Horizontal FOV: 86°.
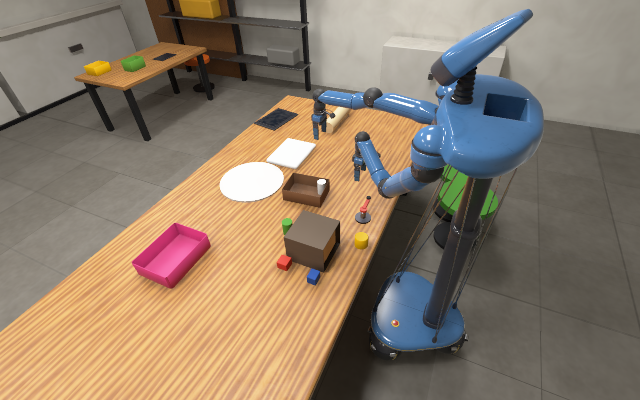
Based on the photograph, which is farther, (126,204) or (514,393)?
(126,204)

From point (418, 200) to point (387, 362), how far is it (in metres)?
1.633

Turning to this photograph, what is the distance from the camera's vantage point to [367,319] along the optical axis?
2.393 metres

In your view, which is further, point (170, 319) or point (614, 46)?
point (614, 46)

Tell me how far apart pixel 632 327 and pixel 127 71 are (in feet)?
17.698

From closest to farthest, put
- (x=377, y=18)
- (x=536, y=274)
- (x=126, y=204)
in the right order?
(x=536, y=274)
(x=126, y=204)
(x=377, y=18)

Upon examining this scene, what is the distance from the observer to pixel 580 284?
8.350 feet

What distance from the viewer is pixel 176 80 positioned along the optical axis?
231.46 inches

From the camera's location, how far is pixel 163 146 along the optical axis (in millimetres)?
4248

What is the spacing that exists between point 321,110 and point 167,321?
1307mm

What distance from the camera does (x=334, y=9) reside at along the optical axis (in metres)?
4.681

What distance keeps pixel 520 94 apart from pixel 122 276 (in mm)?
2025

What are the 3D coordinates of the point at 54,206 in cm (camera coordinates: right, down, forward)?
(-268.4, 6.6, 344.6)

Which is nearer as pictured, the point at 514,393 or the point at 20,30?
the point at 514,393

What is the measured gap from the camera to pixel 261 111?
4.876 meters

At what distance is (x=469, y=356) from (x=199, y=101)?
189.80 inches

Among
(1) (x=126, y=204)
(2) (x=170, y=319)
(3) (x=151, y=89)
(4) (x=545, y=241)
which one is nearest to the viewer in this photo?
(2) (x=170, y=319)

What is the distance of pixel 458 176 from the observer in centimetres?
277.2

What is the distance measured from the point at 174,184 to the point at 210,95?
2.069 metres

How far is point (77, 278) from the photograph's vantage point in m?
1.796

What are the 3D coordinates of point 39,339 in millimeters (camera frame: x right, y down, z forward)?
(-1271, 632, 1544)

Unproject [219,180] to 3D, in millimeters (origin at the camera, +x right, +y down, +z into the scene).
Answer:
(-707, -137, 2398)

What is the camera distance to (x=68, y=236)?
3.117m
